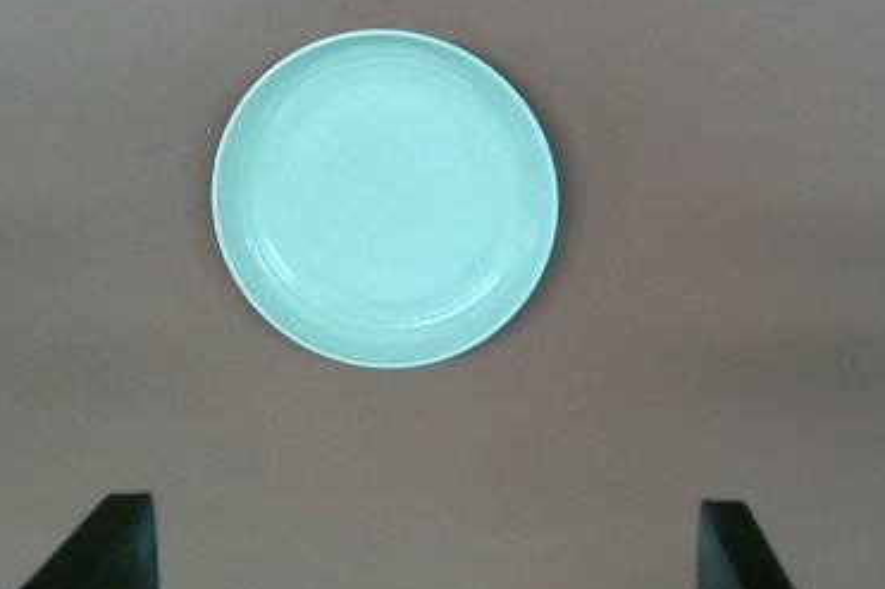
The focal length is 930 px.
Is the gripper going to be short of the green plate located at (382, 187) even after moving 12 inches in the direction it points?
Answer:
yes
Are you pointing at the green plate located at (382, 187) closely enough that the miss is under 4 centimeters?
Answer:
no
